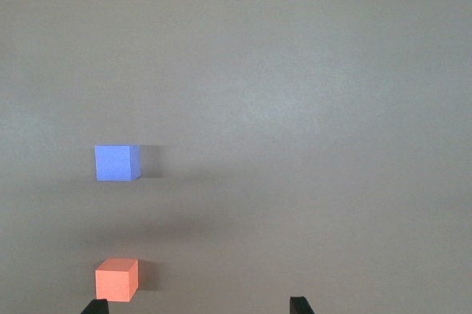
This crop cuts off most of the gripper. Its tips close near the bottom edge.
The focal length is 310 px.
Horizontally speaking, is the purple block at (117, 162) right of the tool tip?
No
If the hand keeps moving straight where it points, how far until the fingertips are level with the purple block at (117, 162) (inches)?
14.4 in
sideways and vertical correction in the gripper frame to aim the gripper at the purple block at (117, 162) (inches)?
Left 6.3 in; up 2.7 in
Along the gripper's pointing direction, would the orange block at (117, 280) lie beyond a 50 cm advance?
No
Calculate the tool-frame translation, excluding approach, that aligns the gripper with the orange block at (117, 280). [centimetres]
Left 17.4 cm; down 14.8 cm
